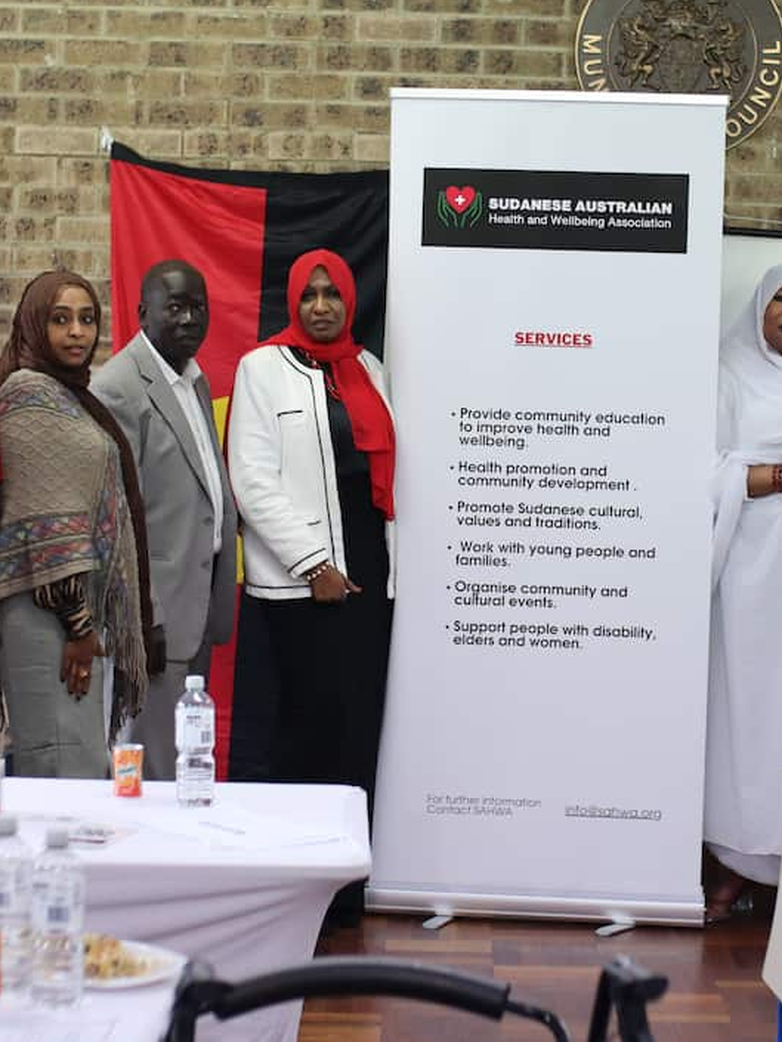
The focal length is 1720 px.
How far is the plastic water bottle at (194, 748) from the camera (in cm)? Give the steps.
Edge pixels: (194, 674), (194, 806)
Real size ≈ 22.5 cm
Apparent size = 806 - 674 = 132 px
Depth = focal length × real size / apparent size = 1720 × 22.5 / 132 = 293.2 cm
